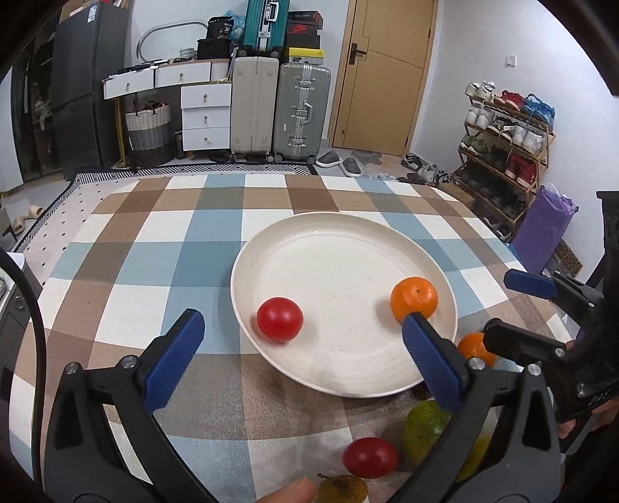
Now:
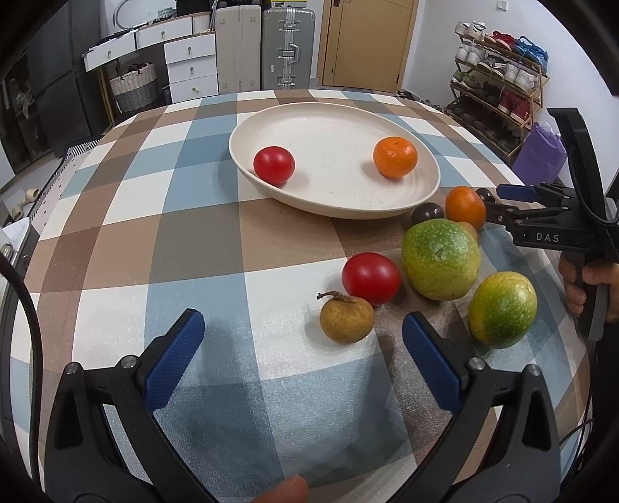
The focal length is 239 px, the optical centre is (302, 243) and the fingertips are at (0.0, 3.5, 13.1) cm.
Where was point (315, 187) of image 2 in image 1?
[324, 341]
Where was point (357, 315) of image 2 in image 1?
[352, 499]
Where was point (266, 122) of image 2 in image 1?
[274, 240]
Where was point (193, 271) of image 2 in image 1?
[195, 431]
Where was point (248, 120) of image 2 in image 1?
[254, 240]
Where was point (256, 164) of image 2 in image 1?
[260, 318]
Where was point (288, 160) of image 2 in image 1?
[295, 317]
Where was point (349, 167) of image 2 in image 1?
[362, 309]
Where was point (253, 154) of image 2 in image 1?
[258, 303]
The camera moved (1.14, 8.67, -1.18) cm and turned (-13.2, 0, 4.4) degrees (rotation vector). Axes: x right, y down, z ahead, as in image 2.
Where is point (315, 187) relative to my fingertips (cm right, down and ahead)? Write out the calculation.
In image 1: (324, 341)
Lens distortion: too large to triangulate
Estimated depth ≈ 21.2 cm
Right of the camera = (x - centre x) × depth / focal length = (315 - 302) × 21.2 / 239 = 1.2 cm
Down from the camera = (y - centre y) × depth / focal length = (187 - 243) × 21.2 / 239 = -5.0 cm
Offset = (right, down, depth) - fingertips = (1.2, -5.0, 21.2) - (0.0, 3.5, 13.1) = (1.2, -8.5, 8.1) cm
Would the fingertips close on that exact spot? no
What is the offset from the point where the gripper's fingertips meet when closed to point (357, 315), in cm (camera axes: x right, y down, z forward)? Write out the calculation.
In image 1: (352, 499)
Lens distortion: too large to triangulate
Estimated depth ≈ 11.5 cm
Right of the camera ≈ 2.8 cm
Down from the camera ≈ 3.7 cm
Offset = (right, down, depth) - fingertips = (2.8, 3.7, 11.5) - (0.0, 3.5, 13.1) = (2.8, 0.2, -1.6) cm
Would the fingertips close on that exact spot? maybe
